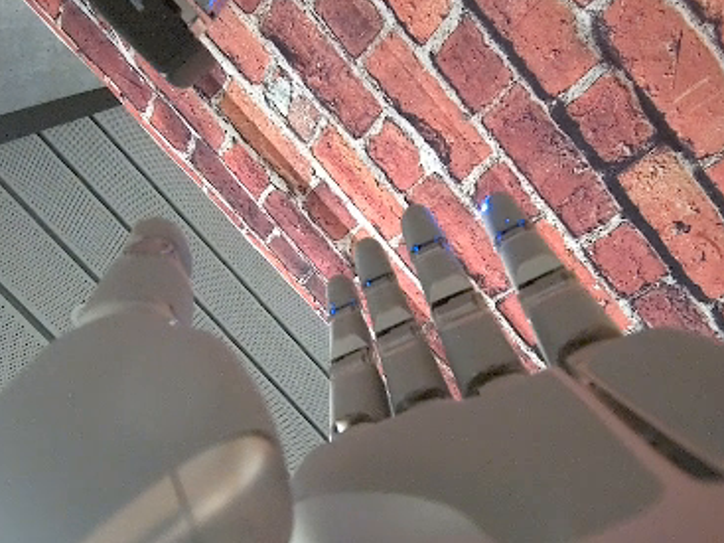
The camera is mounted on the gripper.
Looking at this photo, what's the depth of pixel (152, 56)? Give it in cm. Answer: Roughly 16.6 centimeters.
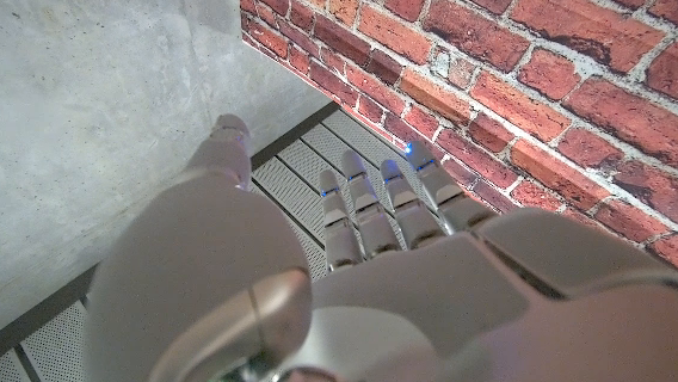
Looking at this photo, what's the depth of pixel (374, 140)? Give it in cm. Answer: Roughly 176.1 centimeters.
